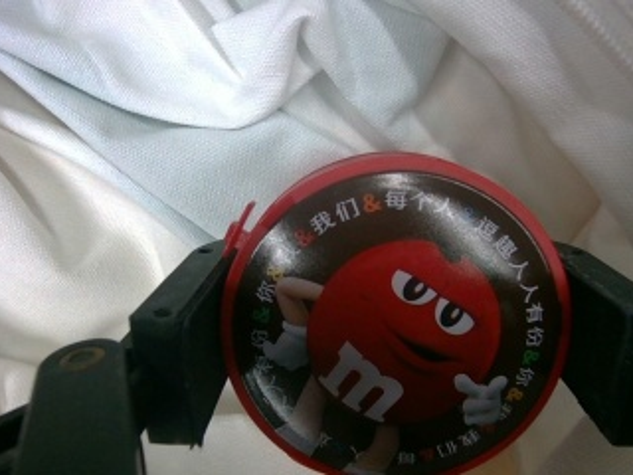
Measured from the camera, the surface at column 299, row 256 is 2.6 inches away.
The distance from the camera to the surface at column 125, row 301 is 6.0 inches.
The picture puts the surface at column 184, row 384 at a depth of 2.6 inches.
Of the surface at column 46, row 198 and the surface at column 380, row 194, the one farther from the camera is the surface at column 46, row 198.
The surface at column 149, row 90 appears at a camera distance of 5.2 inches.
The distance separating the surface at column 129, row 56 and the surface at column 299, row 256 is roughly 4.0 inches.
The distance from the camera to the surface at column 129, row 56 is 5.2 inches.
